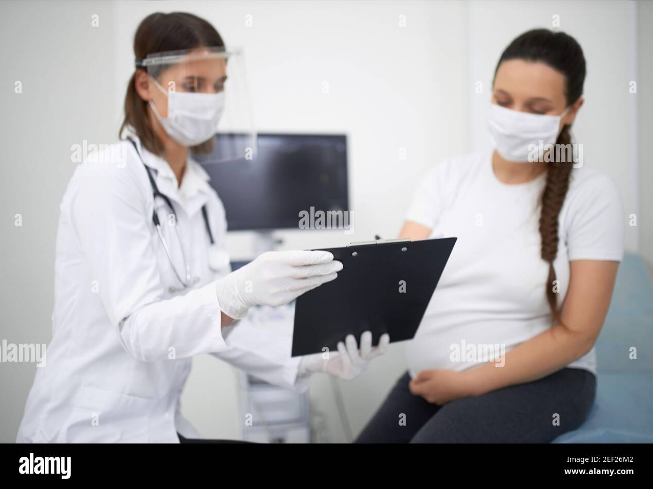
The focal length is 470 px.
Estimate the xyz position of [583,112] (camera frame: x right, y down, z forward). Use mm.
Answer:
(884, -455, 1623)

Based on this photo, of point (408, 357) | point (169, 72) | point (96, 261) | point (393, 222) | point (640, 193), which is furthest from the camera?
point (393, 222)

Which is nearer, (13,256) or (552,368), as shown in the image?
(552,368)

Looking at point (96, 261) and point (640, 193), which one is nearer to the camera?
point (96, 261)

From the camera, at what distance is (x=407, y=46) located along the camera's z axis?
77.9 inches

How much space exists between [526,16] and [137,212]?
1.39 m

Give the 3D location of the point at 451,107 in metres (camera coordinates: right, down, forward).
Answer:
(0.53, -0.59, 2.01)

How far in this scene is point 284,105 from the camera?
2.05m

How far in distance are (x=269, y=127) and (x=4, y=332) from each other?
1.26 m

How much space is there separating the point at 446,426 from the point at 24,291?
1.12 m

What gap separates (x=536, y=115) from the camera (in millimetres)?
1112

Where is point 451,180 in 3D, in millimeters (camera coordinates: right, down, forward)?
(327, -167, 1234)

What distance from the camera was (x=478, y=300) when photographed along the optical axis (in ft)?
3.66

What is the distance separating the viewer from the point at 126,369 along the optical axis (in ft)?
3.09

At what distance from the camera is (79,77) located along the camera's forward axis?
1.43 meters

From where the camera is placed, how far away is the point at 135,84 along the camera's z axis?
105 centimetres

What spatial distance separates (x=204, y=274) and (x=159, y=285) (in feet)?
0.72

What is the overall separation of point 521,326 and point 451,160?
0.47m

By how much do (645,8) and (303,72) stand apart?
1.22 m

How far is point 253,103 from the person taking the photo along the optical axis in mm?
2041

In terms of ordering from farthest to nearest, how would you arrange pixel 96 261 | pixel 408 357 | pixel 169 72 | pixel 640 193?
pixel 640 193
pixel 408 357
pixel 169 72
pixel 96 261

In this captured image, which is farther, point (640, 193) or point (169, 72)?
point (640, 193)

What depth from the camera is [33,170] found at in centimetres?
131
